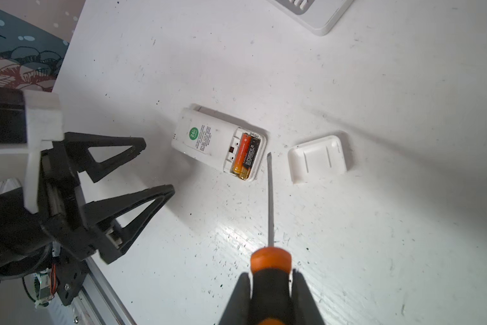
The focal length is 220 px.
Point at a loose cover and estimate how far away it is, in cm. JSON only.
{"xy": [317, 158], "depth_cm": 21.4}
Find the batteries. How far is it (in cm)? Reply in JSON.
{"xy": [246, 156], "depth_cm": 23.8}
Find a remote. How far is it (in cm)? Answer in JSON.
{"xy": [208, 138], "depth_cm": 25.5}
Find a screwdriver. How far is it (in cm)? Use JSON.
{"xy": [269, 303], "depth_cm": 7.3}
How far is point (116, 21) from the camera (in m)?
0.40
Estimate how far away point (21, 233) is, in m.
0.19
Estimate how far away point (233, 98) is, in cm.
27.0
